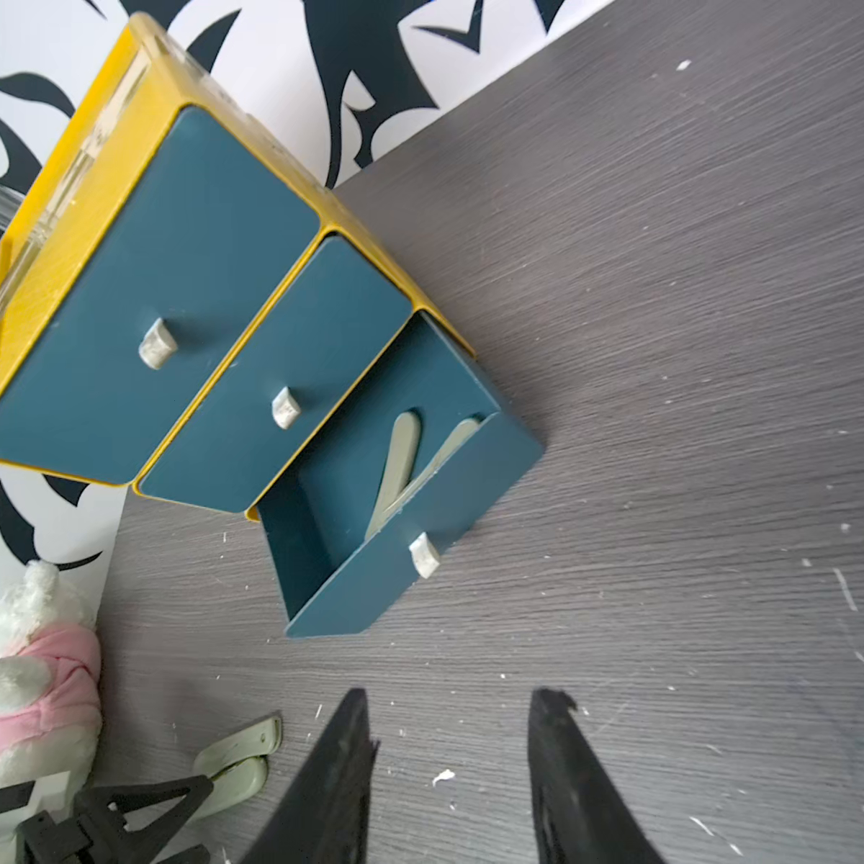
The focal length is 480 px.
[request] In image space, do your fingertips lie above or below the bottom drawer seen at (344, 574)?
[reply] Below
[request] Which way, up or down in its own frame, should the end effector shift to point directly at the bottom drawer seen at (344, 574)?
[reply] Down
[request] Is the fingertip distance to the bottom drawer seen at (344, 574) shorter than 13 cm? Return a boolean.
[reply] False
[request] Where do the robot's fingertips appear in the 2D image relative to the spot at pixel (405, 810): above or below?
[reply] Above
